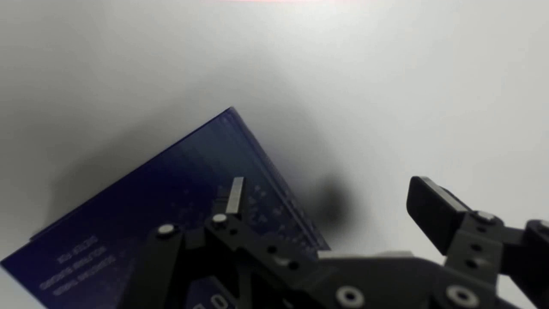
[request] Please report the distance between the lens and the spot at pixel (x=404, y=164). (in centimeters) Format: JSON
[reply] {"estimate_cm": 24.1}
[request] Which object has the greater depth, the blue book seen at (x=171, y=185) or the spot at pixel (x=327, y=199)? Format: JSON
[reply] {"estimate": "spot at pixel (x=327, y=199)"}
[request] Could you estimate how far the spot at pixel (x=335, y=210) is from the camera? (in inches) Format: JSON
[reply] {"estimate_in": 9.8}
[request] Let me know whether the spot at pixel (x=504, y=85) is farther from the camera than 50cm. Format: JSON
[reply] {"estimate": false}
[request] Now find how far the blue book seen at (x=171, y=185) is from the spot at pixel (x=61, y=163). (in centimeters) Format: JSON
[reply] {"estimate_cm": 10.2}
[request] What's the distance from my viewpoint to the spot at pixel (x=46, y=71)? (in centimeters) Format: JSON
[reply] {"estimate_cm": 21.7}
